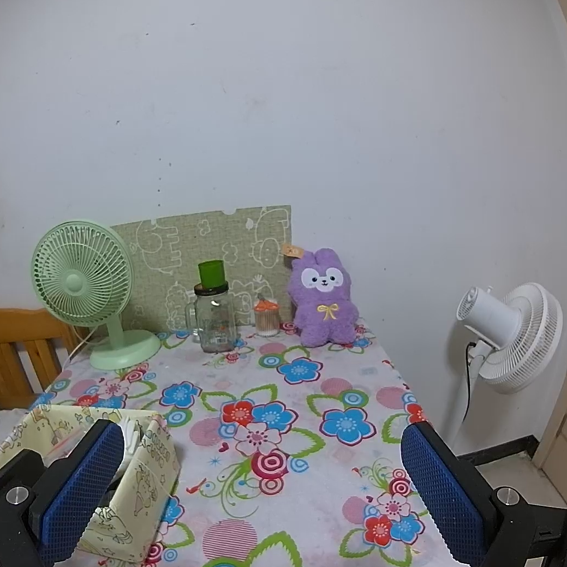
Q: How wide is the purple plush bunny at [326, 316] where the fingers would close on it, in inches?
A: Approximately 4.7 inches.
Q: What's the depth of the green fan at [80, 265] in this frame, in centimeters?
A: Somewhere near 54.4 centimeters.
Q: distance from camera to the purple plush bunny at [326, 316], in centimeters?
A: Somewhere near 67.9 centimeters.
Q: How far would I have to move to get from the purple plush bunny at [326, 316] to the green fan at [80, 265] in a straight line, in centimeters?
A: About 49.0 centimeters apart.
